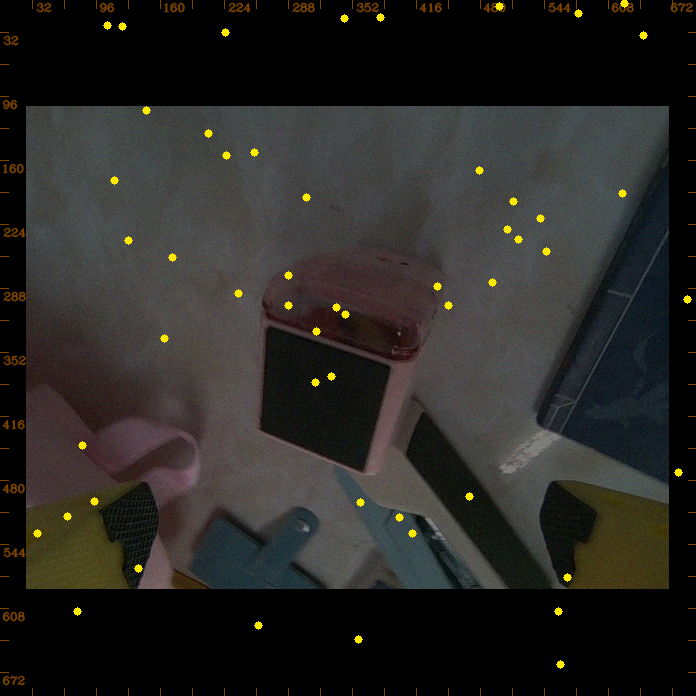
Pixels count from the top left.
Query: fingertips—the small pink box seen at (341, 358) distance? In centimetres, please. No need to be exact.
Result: 4 centimeters in a straight line.
